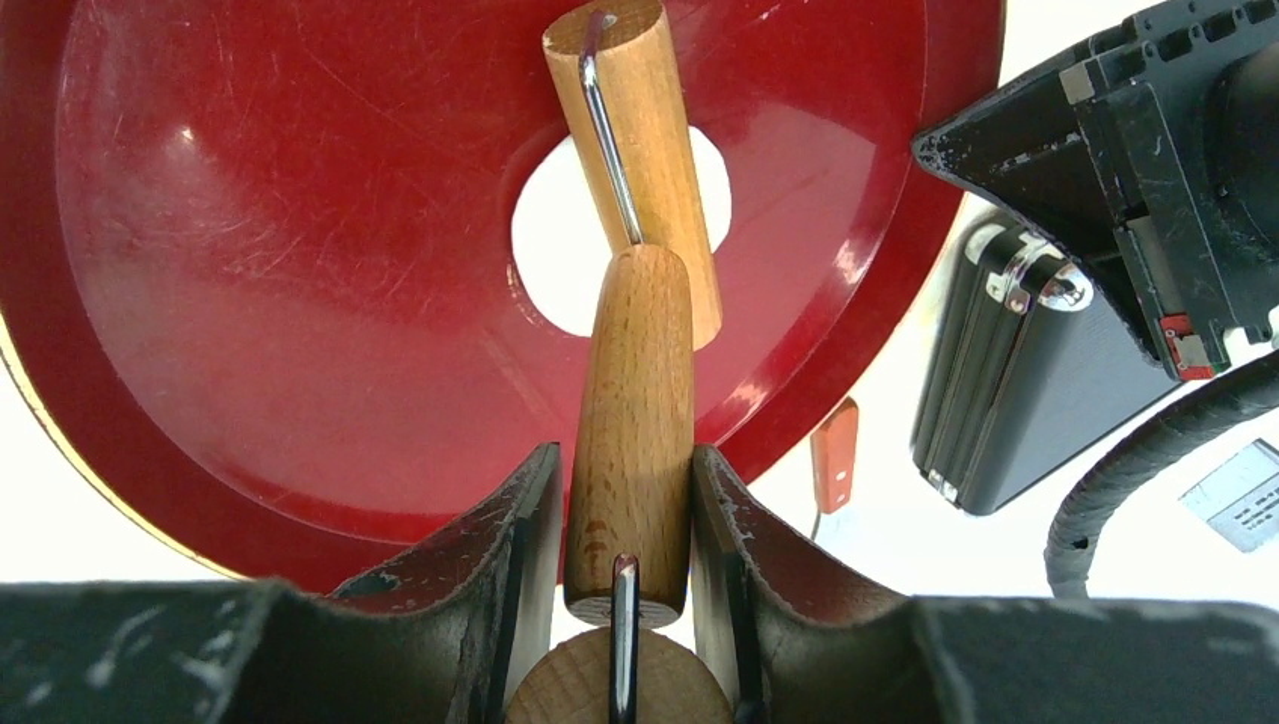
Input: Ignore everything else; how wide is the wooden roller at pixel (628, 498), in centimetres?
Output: roughly 2.4 cm
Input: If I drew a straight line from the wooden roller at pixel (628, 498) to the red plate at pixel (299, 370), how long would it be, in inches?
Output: Just about 5.4 in.
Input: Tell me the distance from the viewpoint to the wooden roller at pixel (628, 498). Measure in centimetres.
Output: The wooden roller at pixel (628, 498) sits about 10.7 cm away.
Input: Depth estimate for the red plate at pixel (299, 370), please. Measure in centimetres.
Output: The red plate at pixel (299, 370) sits about 19.6 cm away.
